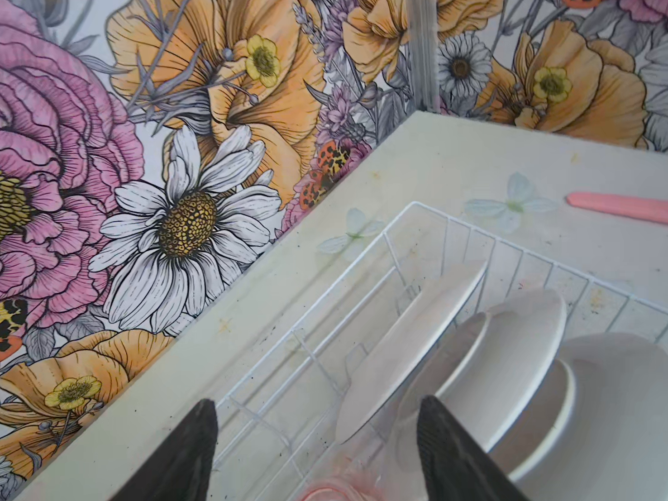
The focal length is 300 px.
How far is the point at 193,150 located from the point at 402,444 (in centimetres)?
41.2

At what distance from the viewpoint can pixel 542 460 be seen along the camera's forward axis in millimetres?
176

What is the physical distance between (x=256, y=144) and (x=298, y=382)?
1.112 feet

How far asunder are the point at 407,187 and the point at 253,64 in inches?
12.18

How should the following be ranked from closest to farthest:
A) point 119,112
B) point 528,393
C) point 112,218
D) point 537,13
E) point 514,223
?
point 528,393
point 119,112
point 112,218
point 514,223
point 537,13

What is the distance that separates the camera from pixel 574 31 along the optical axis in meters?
0.471

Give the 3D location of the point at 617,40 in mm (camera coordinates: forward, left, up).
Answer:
(447, -401, 279)

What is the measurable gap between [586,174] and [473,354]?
0.398 metres

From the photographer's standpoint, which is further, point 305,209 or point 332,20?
point 305,209

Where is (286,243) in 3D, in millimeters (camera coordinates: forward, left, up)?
(554, 88, 12)

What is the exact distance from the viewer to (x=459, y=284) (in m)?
0.228

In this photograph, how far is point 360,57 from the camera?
55.6 cm

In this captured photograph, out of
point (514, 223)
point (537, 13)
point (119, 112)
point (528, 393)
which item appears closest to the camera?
point (528, 393)

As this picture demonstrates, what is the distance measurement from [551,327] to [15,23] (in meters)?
0.501

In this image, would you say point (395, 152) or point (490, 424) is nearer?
point (490, 424)

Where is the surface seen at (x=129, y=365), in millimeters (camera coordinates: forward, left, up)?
(484, 334, -174)

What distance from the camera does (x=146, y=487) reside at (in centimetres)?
6.1

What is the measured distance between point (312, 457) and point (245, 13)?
20.63 inches

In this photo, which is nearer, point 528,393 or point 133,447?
point 528,393

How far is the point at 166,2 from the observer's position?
338mm

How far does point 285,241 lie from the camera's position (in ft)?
1.831

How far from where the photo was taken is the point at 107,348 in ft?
1.471

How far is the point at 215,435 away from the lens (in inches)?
3.66
